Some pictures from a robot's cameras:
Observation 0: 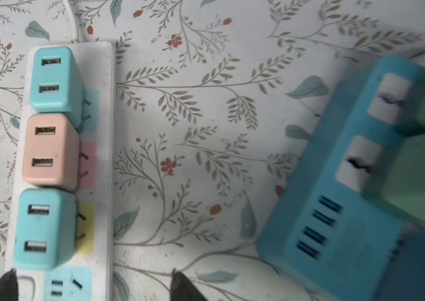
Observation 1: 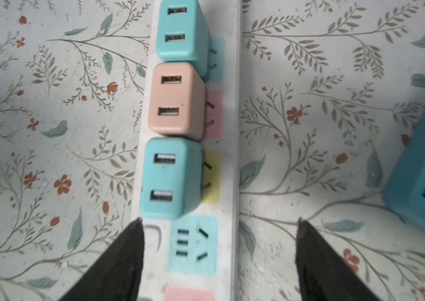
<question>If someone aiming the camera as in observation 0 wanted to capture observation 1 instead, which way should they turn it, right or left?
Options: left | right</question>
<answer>left</answer>
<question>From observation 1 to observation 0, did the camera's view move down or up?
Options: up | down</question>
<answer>up</answer>
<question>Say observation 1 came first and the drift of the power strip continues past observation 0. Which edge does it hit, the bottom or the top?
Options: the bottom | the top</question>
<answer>the bottom</answer>
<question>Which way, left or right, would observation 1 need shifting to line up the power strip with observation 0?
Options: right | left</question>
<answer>left</answer>
